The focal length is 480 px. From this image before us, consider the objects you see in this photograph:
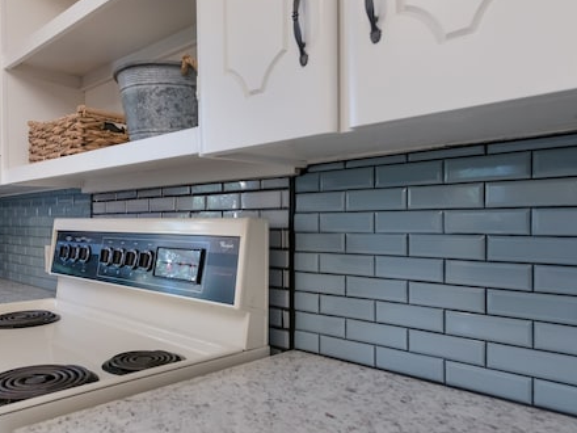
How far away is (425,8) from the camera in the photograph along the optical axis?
0.61 m

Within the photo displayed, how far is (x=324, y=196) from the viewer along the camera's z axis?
3.65 ft

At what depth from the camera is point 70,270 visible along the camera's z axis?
153cm

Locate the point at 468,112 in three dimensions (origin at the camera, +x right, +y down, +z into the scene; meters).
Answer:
(0.22, -0.13, 0.62)

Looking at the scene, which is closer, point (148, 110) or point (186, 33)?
point (148, 110)

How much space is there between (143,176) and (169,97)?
46 centimetres

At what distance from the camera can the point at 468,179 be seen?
2.98ft

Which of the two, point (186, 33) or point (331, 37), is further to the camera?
point (186, 33)

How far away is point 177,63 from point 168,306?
2.01 feet

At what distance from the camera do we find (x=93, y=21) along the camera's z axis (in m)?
1.27

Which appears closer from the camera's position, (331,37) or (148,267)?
(331,37)

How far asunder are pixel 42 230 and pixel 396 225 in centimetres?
181

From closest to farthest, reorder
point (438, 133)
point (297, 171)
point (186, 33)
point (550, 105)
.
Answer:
point (550, 105), point (438, 133), point (297, 171), point (186, 33)

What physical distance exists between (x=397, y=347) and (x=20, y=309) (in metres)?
1.32

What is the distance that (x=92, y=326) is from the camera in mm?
1374

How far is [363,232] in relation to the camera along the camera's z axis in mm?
1050

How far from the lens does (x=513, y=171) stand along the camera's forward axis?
0.86 meters

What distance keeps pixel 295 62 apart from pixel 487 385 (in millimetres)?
654

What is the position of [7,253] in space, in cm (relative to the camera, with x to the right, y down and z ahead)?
(-154, 20, 246)

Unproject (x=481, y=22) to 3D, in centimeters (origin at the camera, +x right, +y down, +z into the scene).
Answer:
(21, -22, 57)

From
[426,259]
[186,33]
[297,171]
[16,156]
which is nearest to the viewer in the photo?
[426,259]

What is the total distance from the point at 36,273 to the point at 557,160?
2.19m

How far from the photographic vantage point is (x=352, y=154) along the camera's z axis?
3.34 feet
